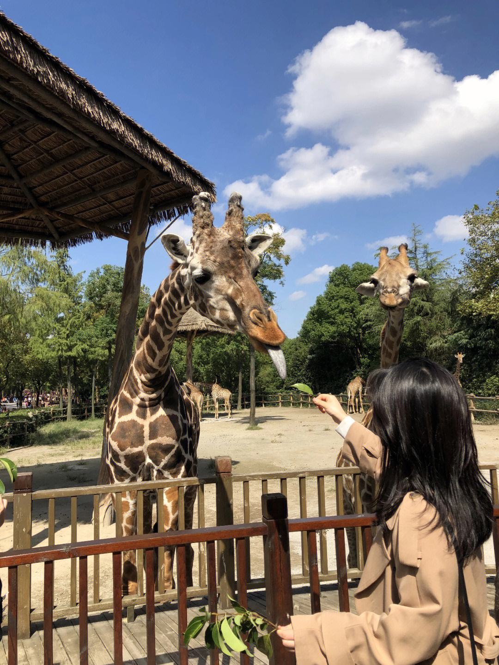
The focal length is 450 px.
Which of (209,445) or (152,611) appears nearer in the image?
(152,611)

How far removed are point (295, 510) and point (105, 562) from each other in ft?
9.55

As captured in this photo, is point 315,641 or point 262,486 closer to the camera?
point 315,641

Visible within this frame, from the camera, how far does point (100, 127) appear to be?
5.14 meters

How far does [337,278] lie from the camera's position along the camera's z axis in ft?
115

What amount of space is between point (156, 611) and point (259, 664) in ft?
3.20

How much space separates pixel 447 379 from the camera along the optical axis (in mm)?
1323

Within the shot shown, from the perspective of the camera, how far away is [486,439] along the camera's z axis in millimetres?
13328

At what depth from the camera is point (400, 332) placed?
163 inches

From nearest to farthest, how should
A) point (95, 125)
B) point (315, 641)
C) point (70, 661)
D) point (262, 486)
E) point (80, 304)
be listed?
point (315, 641)
point (70, 661)
point (262, 486)
point (95, 125)
point (80, 304)

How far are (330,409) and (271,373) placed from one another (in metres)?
35.2

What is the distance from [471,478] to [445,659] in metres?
0.47

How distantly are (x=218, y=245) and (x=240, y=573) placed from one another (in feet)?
6.06

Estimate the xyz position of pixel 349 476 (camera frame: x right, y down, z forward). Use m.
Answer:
(0.94, 1.36, 4.28)

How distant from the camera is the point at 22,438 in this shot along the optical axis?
15625 millimetres

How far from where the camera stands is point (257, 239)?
10.3 feet

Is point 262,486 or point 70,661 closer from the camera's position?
point 70,661

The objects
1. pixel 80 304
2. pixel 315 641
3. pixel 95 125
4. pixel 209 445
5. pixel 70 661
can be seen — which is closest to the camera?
pixel 315 641

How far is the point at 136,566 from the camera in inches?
131

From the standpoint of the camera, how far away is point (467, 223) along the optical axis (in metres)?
19.3

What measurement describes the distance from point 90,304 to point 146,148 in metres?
22.4

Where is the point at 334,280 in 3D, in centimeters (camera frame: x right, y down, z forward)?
(659, -402, 3538)

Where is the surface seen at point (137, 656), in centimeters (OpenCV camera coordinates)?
(-68, 196, 275)
